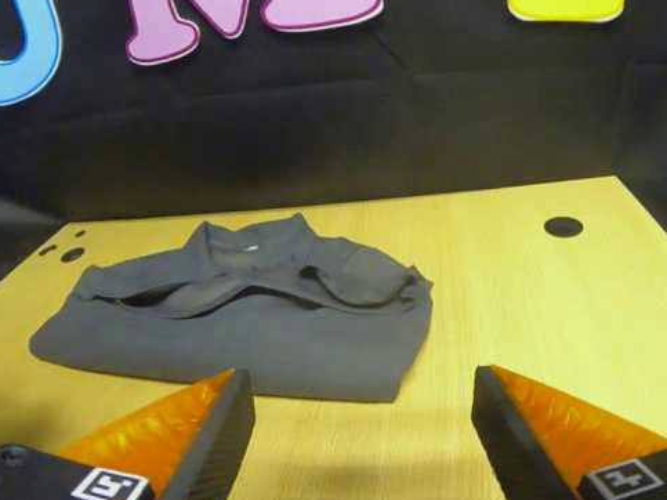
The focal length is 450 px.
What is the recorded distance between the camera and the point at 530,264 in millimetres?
491

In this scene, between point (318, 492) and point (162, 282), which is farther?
point (162, 282)

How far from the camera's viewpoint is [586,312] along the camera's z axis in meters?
0.400

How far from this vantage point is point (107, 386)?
1.451ft

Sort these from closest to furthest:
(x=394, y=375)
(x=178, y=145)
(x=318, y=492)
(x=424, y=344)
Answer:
(x=318, y=492) < (x=394, y=375) < (x=424, y=344) < (x=178, y=145)

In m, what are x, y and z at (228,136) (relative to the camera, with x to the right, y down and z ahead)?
(-0.157, -0.187, 0.621)

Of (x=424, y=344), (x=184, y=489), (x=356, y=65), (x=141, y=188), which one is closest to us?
(x=184, y=489)

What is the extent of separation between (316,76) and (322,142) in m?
0.117

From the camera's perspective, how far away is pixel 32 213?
2.579ft

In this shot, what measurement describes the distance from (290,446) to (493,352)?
208 mm

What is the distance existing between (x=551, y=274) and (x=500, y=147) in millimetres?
244

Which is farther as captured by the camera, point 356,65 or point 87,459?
point 356,65

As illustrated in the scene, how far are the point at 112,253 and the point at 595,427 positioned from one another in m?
0.762

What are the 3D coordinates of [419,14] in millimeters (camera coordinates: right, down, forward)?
(104, -320, 459)

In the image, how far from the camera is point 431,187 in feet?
2.189

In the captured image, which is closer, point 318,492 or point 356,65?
point 318,492

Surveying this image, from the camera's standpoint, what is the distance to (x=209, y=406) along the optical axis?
0.129 meters

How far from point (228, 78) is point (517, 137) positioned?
42.2cm

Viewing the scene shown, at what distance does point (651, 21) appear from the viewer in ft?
1.342

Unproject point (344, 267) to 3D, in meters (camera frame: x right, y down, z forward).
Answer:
(0.013, 0.024, 0.538)

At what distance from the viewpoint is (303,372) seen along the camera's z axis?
1.284 feet

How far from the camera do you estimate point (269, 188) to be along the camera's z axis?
698 mm

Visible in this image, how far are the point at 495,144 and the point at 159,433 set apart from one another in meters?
0.610
